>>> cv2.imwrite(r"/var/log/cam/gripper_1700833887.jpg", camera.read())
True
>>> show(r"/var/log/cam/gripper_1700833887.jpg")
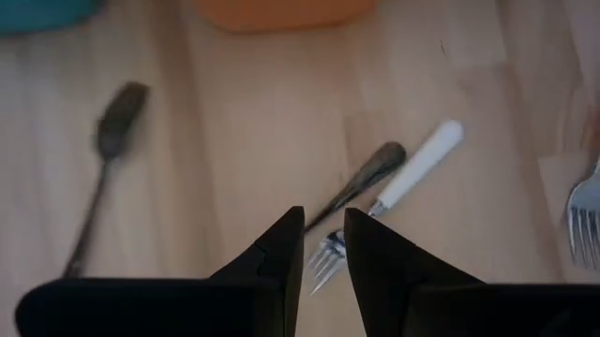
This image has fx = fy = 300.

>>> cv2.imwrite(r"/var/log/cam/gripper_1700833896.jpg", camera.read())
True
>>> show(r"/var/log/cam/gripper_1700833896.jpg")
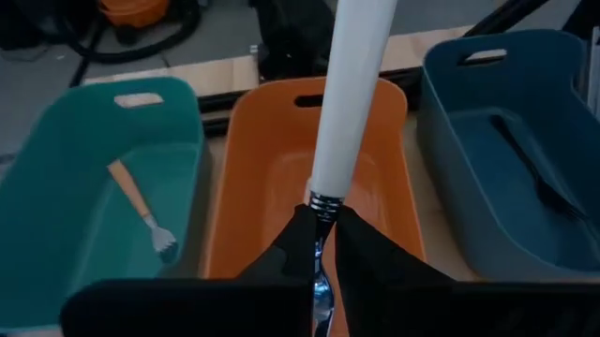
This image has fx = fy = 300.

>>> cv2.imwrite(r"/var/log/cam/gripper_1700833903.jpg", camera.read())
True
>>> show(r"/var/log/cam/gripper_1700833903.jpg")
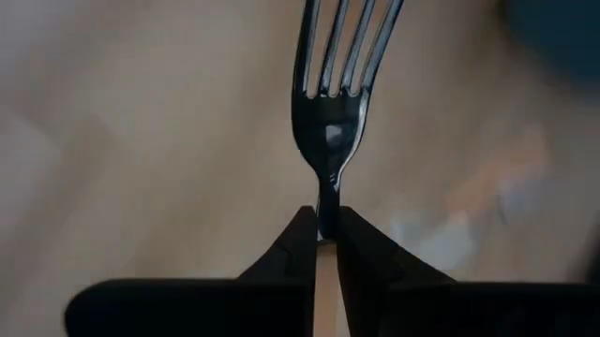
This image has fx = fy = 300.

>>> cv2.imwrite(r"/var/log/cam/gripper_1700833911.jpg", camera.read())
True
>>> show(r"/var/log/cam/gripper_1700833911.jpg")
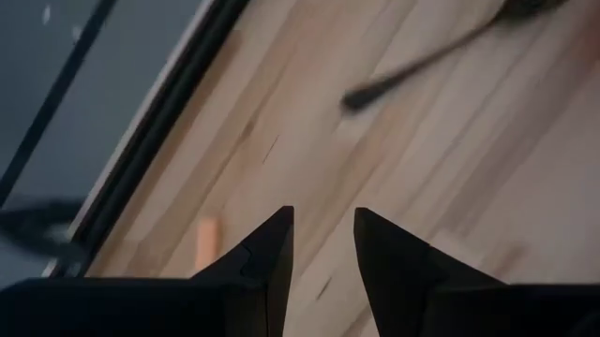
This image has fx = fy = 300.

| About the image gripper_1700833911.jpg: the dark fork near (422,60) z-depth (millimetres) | 254 |
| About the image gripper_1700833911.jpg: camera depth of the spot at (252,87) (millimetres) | 276 |
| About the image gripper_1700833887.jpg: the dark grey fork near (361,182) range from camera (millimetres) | 234 |
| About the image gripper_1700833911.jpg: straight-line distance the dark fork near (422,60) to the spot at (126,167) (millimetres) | 281 |
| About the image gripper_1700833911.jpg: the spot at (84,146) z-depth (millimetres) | 1251 |
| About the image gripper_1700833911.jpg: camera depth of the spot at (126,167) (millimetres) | 282 |
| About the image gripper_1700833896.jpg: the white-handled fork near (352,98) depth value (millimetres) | 85 |
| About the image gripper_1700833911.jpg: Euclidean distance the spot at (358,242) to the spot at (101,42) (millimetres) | 1526 |
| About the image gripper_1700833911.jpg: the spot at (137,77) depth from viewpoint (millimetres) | 1217 |
